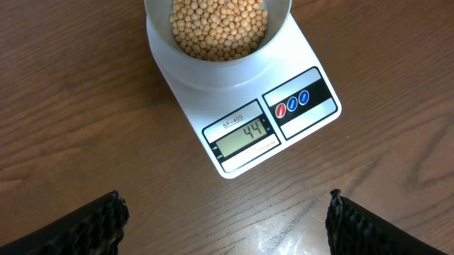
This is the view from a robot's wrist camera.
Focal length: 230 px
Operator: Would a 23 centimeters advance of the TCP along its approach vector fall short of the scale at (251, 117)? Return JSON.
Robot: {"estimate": false}
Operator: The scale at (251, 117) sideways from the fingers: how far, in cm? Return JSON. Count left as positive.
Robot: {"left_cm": -2.4}
